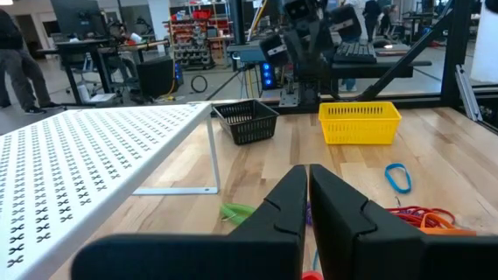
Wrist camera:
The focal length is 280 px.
With respect to the gripper, is the yellow basket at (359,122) located on the left or on the right? Reply in plain English.
Right for the yellow basket.

How far past the fingertips, in the pointing direction, is the white rack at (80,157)? Give it in millimeters. No need to be exact. Reply in plain English.
131 millimeters more.

Tell me the sideways distance I'd have to cover to line up with the white rack. Give it in millimeters. No need to be exact. Reply in plain English.
From here, 192 millimeters left.

How far ahead, along the approach direction, is the yellow basket from the gripper fingers? Give it in millimeters. No need to be exact. Reply in plain English.
408 millimeters.

